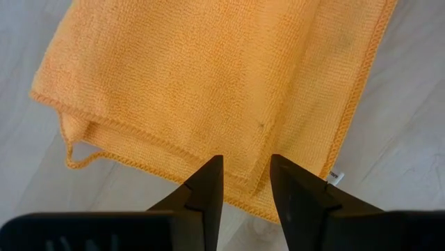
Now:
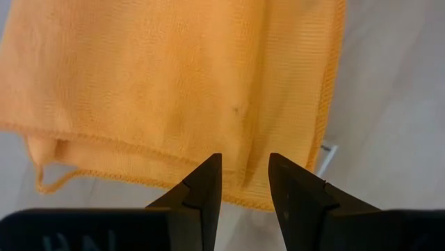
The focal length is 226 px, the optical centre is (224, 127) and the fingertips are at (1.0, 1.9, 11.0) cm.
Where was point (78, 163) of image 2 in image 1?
[104, 146]
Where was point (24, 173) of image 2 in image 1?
[52, 146]
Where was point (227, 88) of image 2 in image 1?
[256, 104]
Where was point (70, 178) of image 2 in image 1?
[94, 158]
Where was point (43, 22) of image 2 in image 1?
[103, 14]
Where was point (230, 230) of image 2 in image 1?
[231, 232]
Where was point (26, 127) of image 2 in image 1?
[67, 105]
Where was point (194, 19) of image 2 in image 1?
[238, 36]
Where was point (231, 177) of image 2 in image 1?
[245, 185]
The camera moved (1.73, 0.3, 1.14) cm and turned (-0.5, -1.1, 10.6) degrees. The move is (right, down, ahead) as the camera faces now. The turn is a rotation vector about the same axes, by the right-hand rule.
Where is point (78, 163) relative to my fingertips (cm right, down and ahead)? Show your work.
Same point in image 1: (104, 146)
Lens distortion: small
Corrected for the turn = (104, 146) rotated by (0.5, 1.1, -10.6) degrees = (115, 165)
Disparity in x = 115 - 78 = 37 px
Pixels from centre = 115 - 224 = -109 px
Depth = (focal length · move right - pixels from centre · move ahead) / disparity = (226 · 1.73 - (-109) · 1.14) / 37 = (390.98 - (-124.26)) / 37 = 515.24 / 37 = 13.9 cm
Right of the camera = (x - centre x) · depth / focal length = (78 - 224) · 13.9 / 226 = -9.0 cm
Down from the camera = (y - centre y) · depth / focal length = (163 - 127) · 13.9 / 226 = 2.2 cm
From the fingertips = (right, down, depth) - fingertips = (-9.0, 2.2, 13.9) - (1.0, 1.9, 11.0) = (-10.0, 0.3, 2.9) cm
Is that point where the fingertips would close? no
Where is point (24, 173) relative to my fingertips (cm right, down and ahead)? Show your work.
Same point in image 1: (52, 146)
Lens distortion: small
Corrected for the turn = (52, 146) rotated by (0.5, 1.1, -10.6) degrees = (65, 174)
Disparity in x = 65 - 24 = 41 px
Pixels from centre = 65 - 224 = -159 px
Depth = (focal length · move right - pixels from centre · move ahead) / disparity = (226 · 1.73 - (-159) · 1.14) / 41 = (390.98 - (-181.26)) / 41 = 572.24 / 41 = 14.0 cm
Right of the camera ≈ -12.6 cm
Down from the camera ≈ 2.9 cm
From the fingertips = (right, down, depth) - fingertips = (-12.6, 2.9, 14.0) - (1.0, 1.9, 11.0) = (-13.6, 1.0, 3.0) cm
Is that point where the fingertips would close? no
